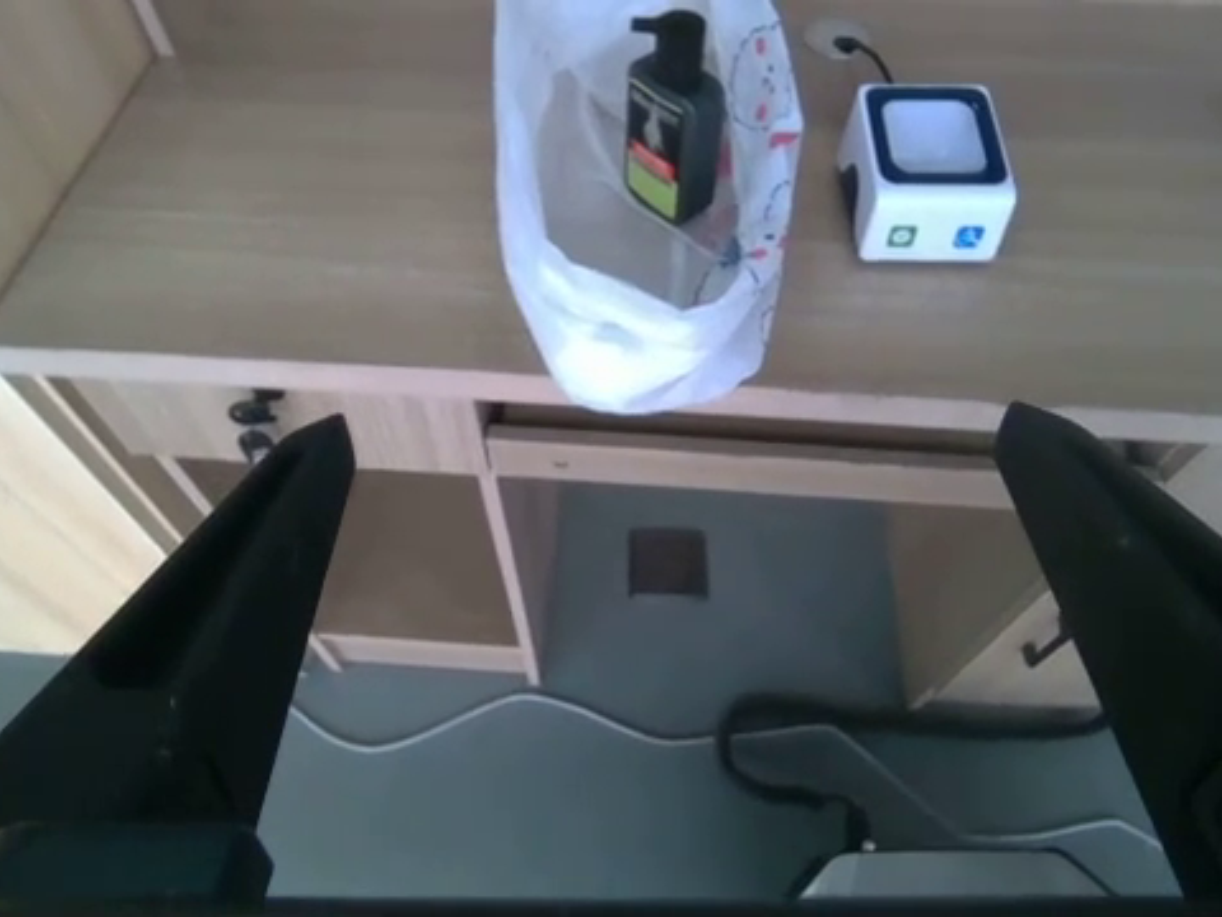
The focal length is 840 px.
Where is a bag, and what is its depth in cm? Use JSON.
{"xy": [658, 306], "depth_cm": 41.6}
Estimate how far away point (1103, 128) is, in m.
0.633
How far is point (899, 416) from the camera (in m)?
0.505
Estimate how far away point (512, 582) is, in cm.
82.3
